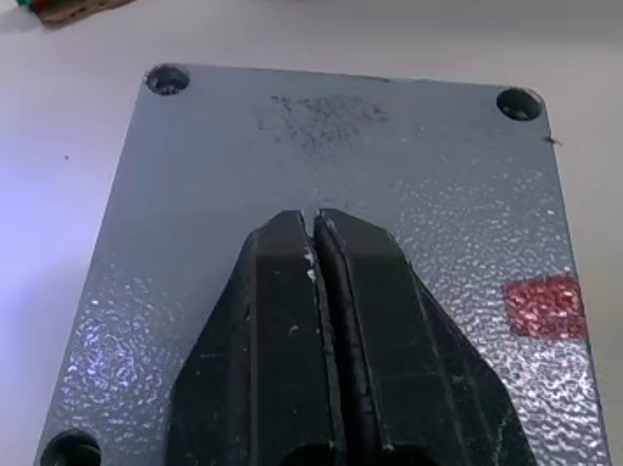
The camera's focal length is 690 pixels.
At what distance from the camera does the spot at (265, 111) appear? Answer in inches.
=> The depth is 5 in.
Which one is closer up, the lid located at (432, 190) or the spot at (0, 330)?
=> The lid located at (432, 190) is closer to the camera.
If I'm looking through this camera, how far away is the spot at (418, 104)? Answer in inches.
=> About 5 in from the camera.
